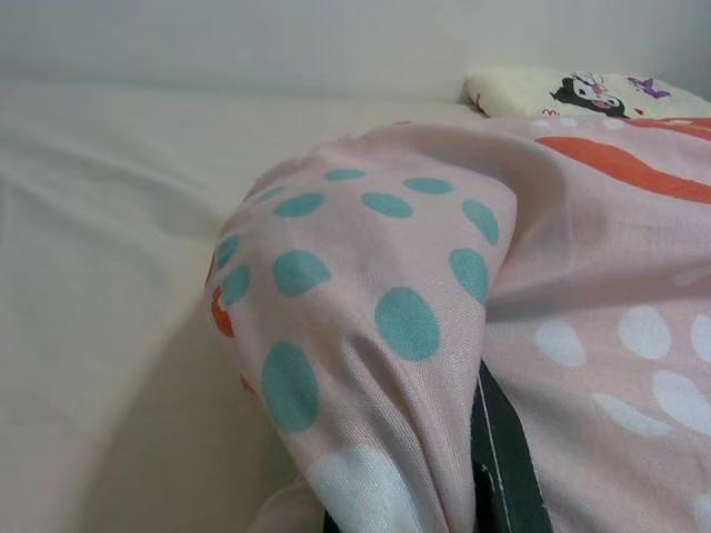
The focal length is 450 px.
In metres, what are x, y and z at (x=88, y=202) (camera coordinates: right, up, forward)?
(-0.271, 0.064, 0.442)

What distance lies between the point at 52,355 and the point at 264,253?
0.275 m

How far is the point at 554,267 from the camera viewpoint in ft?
0.369

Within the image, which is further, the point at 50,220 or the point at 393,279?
the point at 50,220

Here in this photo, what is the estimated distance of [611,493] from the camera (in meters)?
0.086

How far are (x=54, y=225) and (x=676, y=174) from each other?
46.1 centimetres

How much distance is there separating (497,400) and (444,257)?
0.030 m

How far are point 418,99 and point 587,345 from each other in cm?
90.7

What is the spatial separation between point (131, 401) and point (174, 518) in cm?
7.6

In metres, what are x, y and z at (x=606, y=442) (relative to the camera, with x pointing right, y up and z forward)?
(0.051, -0.036, 0.092)

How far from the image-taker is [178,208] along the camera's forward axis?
0.461 metres

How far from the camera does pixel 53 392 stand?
0.270 m

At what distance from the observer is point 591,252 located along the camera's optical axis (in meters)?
0.113

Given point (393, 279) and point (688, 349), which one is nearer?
point (393, 279)

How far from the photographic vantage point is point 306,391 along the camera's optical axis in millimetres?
70

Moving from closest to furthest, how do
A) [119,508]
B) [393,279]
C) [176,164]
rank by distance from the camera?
1. [393,279]
2. [119,508]
3. [176,164]

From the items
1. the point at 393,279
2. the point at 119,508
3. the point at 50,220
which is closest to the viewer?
the point at 393,279

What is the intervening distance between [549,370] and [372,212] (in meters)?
0.055

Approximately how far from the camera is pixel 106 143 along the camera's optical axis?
53.7 centimetres

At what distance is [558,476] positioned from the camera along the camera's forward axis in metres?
0.088

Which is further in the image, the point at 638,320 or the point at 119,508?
the point at 119,508

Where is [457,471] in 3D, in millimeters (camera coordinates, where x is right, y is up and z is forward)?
(14, -30, 65)

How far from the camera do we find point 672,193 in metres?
0.130
